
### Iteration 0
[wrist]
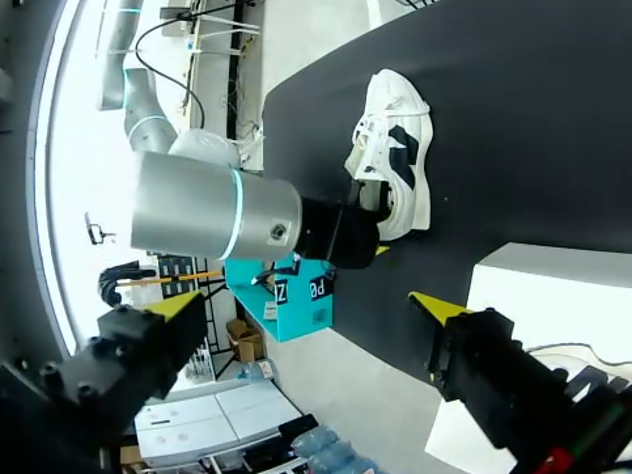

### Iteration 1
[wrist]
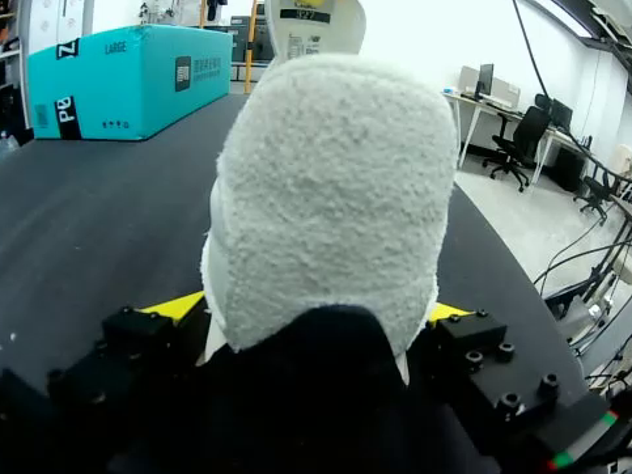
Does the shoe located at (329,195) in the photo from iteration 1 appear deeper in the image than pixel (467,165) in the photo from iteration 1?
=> No.
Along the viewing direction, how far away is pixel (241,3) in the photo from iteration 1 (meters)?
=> 1.99 meters.
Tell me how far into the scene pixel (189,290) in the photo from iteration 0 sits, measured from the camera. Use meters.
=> 2.83 meters.
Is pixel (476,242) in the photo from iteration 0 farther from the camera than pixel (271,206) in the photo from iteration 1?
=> Yes.
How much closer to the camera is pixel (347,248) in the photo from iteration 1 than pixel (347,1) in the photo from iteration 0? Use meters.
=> 1.33 meters.
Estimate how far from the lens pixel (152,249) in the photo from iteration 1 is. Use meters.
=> 0.16 meters.
